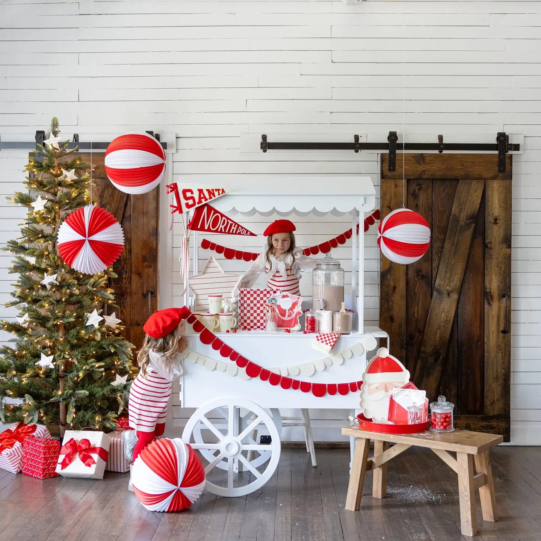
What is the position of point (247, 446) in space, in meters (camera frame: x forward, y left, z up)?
(3.26, 0.13, -1.02)

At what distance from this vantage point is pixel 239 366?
3.29m

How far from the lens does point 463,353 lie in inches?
174

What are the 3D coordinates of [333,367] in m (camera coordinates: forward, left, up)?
(3.32, -0.37, -0.57)

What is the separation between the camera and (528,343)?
444 centimetres

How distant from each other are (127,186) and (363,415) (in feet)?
6.08

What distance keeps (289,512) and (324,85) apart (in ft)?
10.3

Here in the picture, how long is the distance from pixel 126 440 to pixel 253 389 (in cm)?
82

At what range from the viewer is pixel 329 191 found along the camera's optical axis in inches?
131

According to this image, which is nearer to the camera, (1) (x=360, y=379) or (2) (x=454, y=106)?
(1) (x=360, y=379)

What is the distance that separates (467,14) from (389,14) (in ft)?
2.01

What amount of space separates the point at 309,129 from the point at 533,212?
1.88m

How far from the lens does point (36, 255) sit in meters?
3.90

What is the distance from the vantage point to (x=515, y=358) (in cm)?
445

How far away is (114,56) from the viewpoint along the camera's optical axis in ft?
14.8

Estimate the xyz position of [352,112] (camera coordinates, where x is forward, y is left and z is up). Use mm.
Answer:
(4477, -655, 1251)

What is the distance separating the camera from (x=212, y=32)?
449 cm

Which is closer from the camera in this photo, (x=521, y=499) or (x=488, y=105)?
(x=521, y=499)

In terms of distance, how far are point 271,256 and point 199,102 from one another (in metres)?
1.48

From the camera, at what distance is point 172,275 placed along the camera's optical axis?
4.50 m

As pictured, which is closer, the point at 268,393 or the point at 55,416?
the point at 268,393
